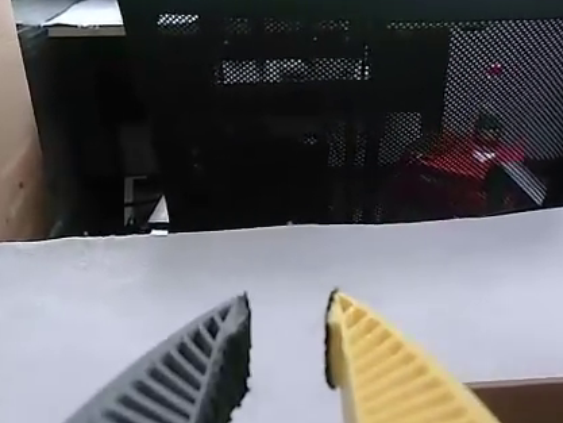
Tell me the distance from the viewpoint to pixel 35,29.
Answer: roughly 1.780 meters
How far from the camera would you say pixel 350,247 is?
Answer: roughly 0.461 meters
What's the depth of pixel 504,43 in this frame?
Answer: roughly 0.562 meters
